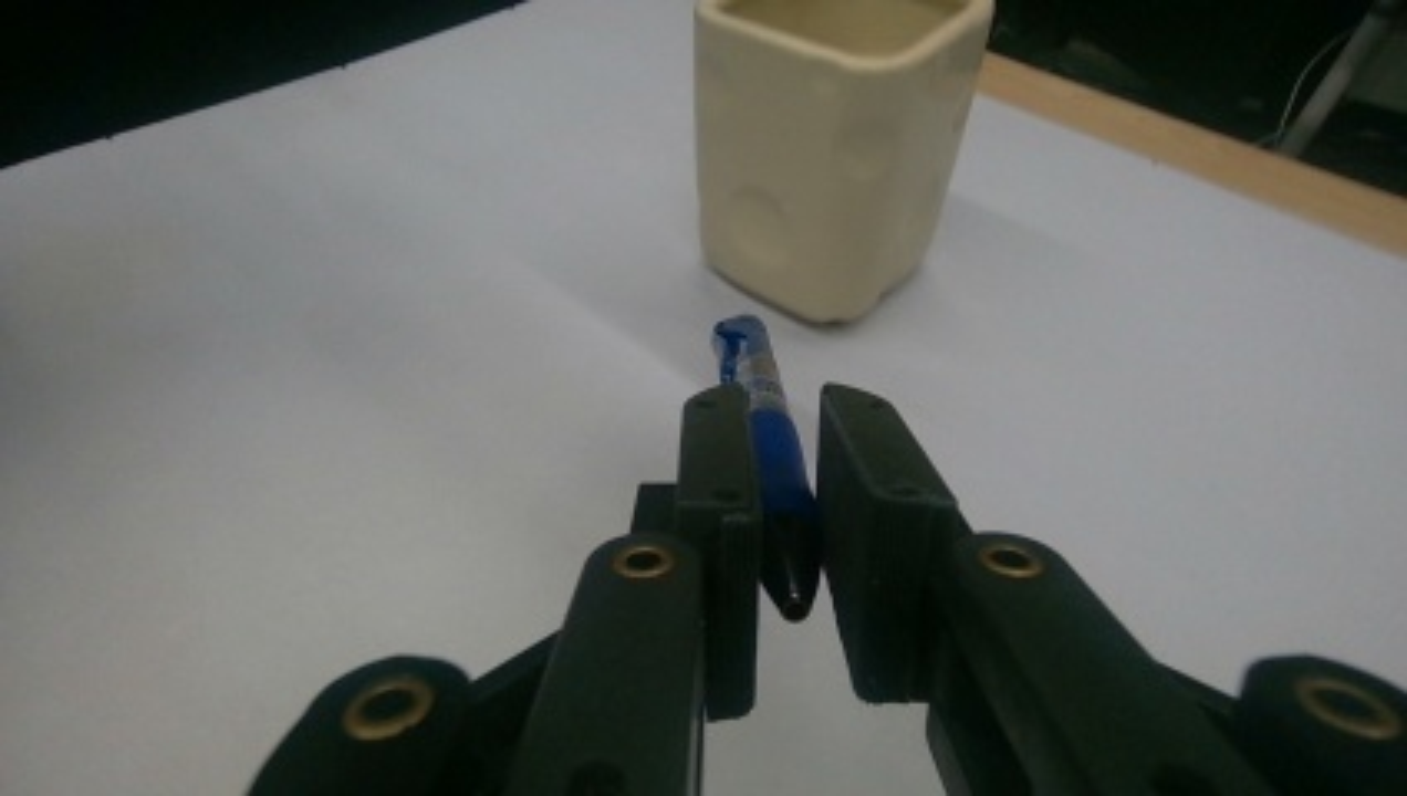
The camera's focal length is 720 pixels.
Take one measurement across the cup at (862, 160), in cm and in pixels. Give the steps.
Physical size ≈ 9.4 cm
Opposite edges: (698, 160), (954, 160)
Apparent size = 954 − 698 = 256 px
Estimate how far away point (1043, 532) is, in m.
0.229
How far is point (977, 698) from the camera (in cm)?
6.8
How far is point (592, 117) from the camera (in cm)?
40.3
